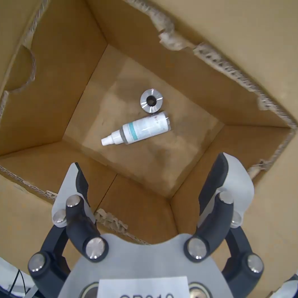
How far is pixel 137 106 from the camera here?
285mm

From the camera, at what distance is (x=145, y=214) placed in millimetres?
233

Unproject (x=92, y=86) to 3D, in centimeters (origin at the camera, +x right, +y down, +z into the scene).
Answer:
(-11.5, -12.6, 27.5)

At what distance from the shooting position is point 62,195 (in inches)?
3.59

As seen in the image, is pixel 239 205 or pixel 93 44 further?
pixel 93 44

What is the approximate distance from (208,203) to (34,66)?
22.5cm

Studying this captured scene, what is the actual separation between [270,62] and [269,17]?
4.2cm

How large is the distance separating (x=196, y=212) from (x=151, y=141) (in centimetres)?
16.1

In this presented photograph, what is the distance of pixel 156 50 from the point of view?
0.605 ft

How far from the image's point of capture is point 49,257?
6.5cm

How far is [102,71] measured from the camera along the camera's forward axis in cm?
27.1

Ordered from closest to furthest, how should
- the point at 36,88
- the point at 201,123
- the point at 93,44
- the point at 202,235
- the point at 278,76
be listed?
the point at 202,235, the point at 278,76, the point at 36,88, the point at 93,44, the point at 201,123

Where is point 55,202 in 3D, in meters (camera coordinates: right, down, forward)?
(-0.061, 0.035, 0.089)

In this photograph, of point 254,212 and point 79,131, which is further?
point 79,131

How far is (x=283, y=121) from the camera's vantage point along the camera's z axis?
144 millimetres

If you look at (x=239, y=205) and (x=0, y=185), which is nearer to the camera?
(x=239, y=205)

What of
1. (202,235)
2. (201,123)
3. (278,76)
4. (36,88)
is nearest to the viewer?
(202,235)

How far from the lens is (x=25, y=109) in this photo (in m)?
0.175

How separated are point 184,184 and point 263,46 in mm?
268

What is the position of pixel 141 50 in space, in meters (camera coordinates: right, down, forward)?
(-0.012, -0.157, 0.212)

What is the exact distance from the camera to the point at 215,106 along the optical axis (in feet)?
0.773

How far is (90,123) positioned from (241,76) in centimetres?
27.0

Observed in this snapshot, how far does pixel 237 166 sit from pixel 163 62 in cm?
19.1
